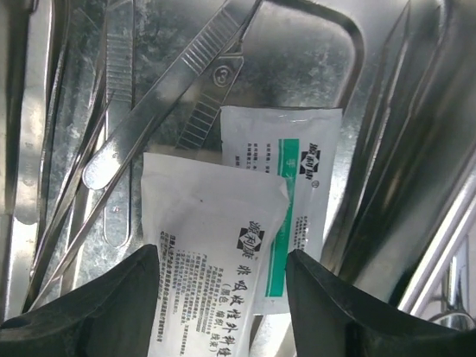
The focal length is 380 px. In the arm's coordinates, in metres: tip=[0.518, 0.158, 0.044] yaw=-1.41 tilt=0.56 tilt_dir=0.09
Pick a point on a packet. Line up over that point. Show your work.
Packet: at (213, 207)
Spot straight below the gripper: (220, 248)
Gap right in the picture ≈ -0.003 m
Gap up in the picture ≈ 0.019 m
Picture right, in the arm's axes = (cos(yaw), sin(yaw)) = (cos(-1.41), sin(-1.41)) = (0.160, -0.987)
Picture up, in the arm's axes = (-sin(yaw), cos(yaw)) = (0.987, 0.160)
Move = gap right × picture right + gap up × picture up = -0.003 × (0.160, -0.987) + 0.019 × (0.987, 0.160) = (0.018, 0.006) m
Goal = tip + move = (0.518, 0.158) + (0.018, 0.006) = (0.536, 0.164) m
Distance to move = √(0.018² + 0.006²) = 0.019 m
Lined up before moving (within 0.02 m)? 0.019 < 0.02, so yes
